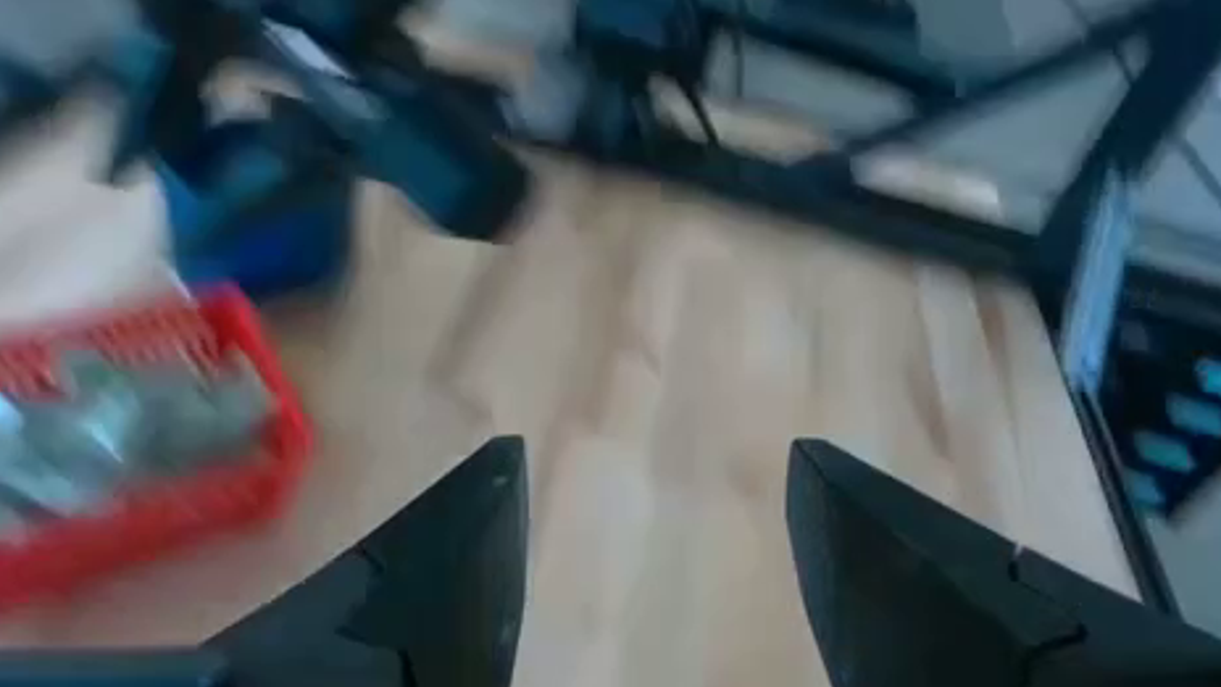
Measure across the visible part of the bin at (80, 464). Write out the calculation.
Actual span ≈ 11.4 cm
Edges: (43, 325), (104, 578)
Span in the image = √((104 - 43)² + (578 - 325)²) = 260 px
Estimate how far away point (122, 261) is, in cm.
48.6
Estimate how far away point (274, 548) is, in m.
0.371
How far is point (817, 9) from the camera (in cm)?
90.2
